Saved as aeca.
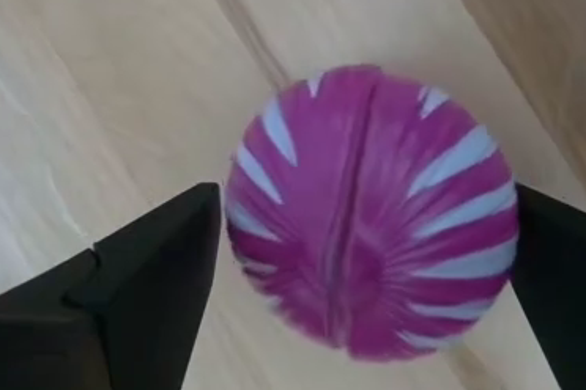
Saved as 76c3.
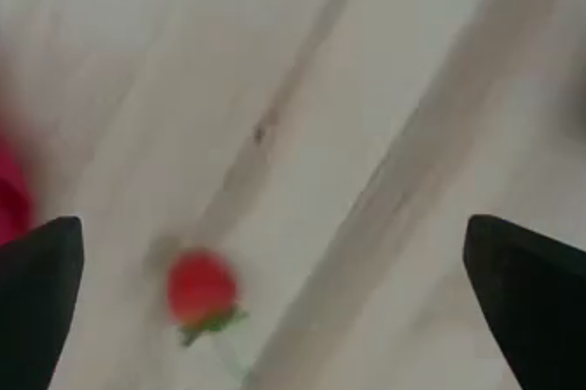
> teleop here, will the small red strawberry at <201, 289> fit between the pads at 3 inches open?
yes
